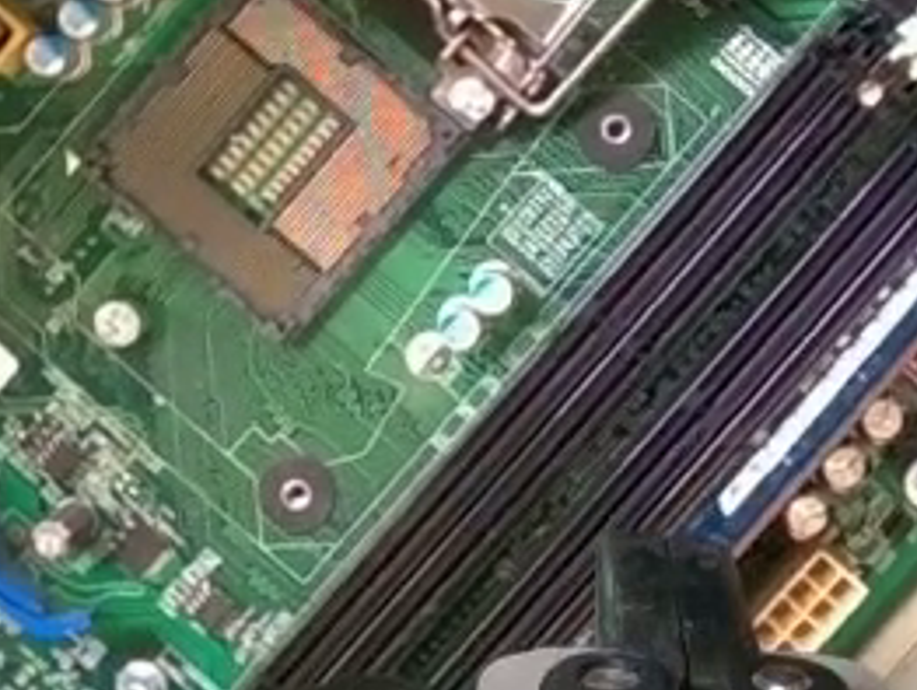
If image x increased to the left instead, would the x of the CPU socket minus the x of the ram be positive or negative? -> positive
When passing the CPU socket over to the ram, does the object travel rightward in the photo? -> yes
